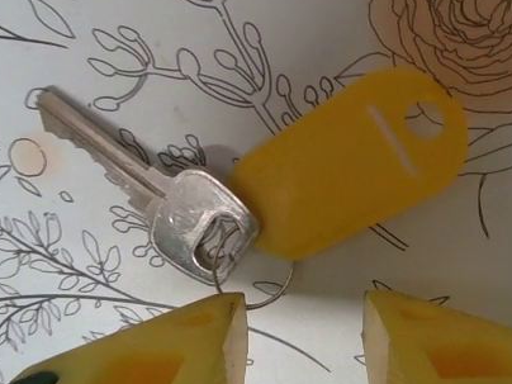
- Project the centers of the yellow tag at x=352, y=157 and the silver key at x=162, y=189 onto the image's horizontal axis. Which end of the resulting interval, left or right, comes from the silver key at x=162, y=189?
- Left.
- If the camera had to face away from the yellow tag at x=352, y=157, which way would it rotate, left or right?
- Left.
